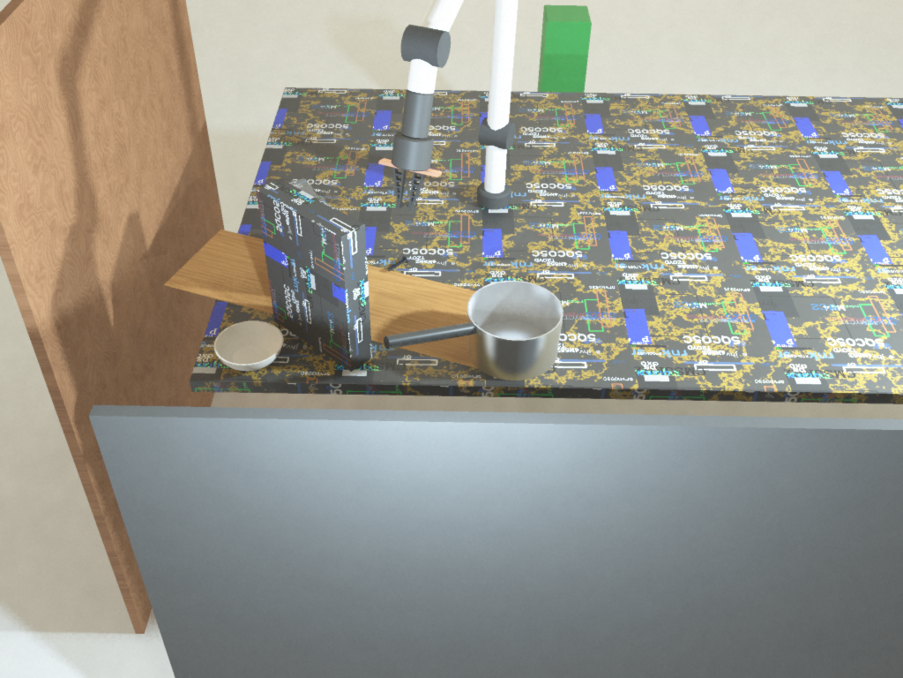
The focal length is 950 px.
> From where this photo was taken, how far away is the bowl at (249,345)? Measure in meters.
1.75 m
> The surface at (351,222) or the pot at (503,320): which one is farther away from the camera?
The pot at (503,320)
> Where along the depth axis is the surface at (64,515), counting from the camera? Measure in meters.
2.44 m
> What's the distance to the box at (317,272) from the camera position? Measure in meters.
1.61 m
